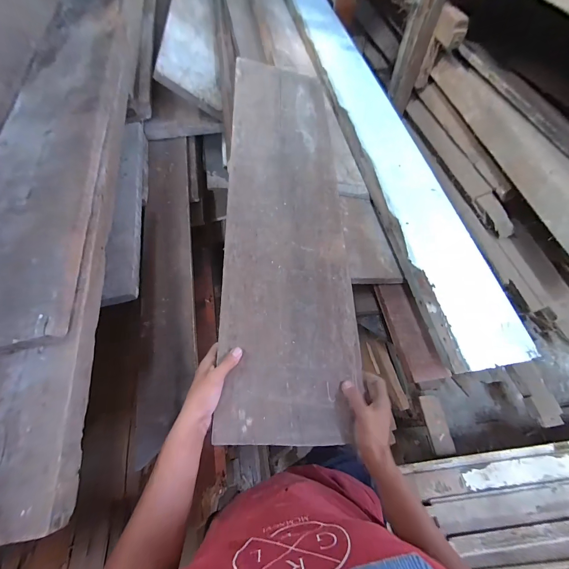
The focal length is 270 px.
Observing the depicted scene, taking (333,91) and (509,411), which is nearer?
(333,91)

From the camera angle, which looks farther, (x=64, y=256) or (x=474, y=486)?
(x=474, y=486)

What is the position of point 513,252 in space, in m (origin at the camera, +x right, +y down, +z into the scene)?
(0.882, -0.124, 1.056)

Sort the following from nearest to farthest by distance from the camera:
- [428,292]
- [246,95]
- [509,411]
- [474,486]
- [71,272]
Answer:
[71,272]
[428,292]
[246,95]
[474,486]
[509,411]

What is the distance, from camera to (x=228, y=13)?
121.4cm

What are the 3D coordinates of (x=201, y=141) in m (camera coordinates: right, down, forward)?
(-0.320, -0.552, 1.062)

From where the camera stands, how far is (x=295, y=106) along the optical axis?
2.755ft

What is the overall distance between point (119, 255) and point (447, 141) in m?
1.386

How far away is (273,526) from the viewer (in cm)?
30.9

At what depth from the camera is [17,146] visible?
68.0cm

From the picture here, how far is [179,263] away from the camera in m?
0.755

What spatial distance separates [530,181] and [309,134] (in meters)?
0.739

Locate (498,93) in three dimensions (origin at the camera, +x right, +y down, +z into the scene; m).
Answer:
(0.792, -0.709, 1.016)

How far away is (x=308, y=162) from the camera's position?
0.754 metres

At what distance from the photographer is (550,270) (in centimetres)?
104.5

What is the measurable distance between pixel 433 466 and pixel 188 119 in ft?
5.994

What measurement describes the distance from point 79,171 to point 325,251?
58.0 cm

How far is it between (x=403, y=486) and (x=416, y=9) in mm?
1556

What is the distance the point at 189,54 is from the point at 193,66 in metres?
0.083

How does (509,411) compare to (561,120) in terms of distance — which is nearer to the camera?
(561,120)

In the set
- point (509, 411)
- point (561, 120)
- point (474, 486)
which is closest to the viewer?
point (561, 120)

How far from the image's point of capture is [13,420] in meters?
0.427

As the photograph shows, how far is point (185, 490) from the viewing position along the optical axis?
1.316 feet
